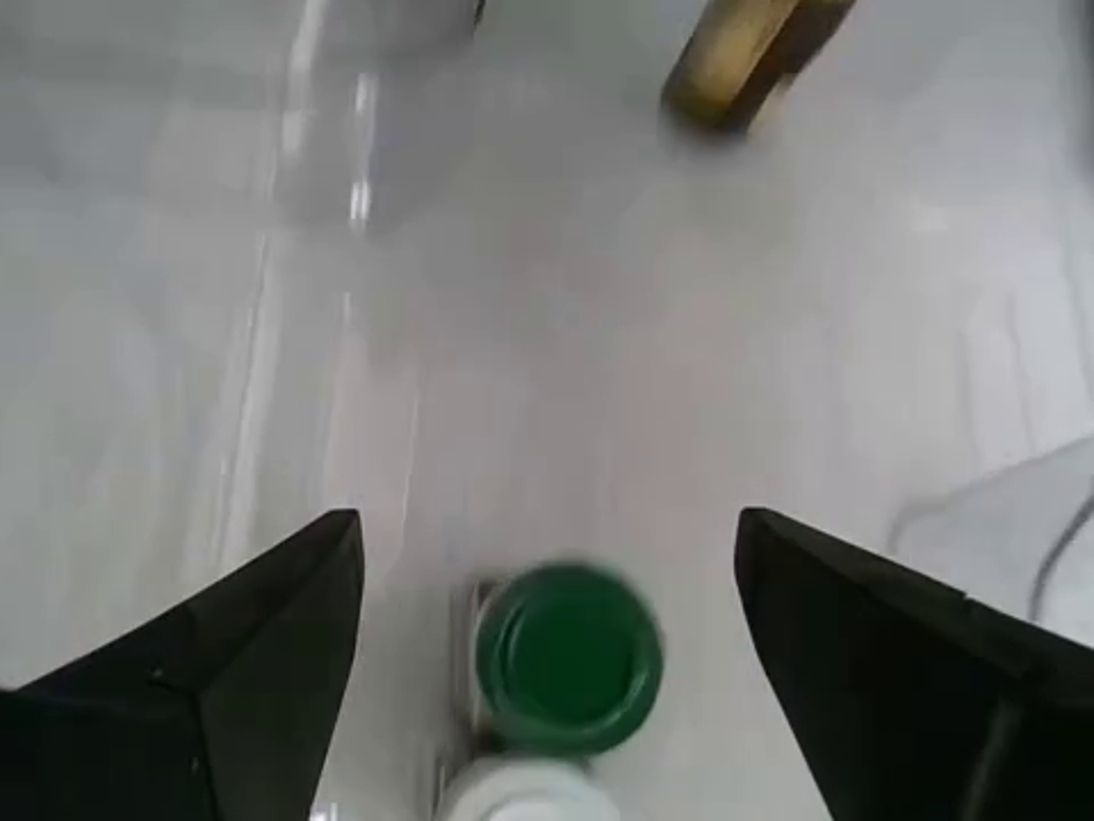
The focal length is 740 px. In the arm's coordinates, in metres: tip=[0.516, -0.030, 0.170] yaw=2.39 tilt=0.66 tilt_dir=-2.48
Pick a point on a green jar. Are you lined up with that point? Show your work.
Green jar: at (568, 653)
Where the gripper would land if lowered straight down: (457, 594)
Gap right in the picture ≈ 0.016 m
Gap up in the picture ≈ -0.018 m
Picture right, in the arm's axes = (cos(yaw), sin(yaw)) = (cos(2.39), sin(2.39)) = (-0.731, 0.683)
Picture up, in the arm's axes = (-sin(yaw), cos(yaw)) = (-0.683, -0.731)
Move = gap right × picture right + gap up × picture up = 0.016 × (-0.731, 0.683) + (-0.018) × (-0.683, -0.731) = (0.001, 0.024) m
New position = tip + move = (0.516, -0.030) + (0.001, 0.024) = (0.517, -0.006) m
Length of the move = √(0.001² + 0.024²) = 0.024 m
Lined up (within 0.02 m)? 0.024 ≥ 0.02, so no
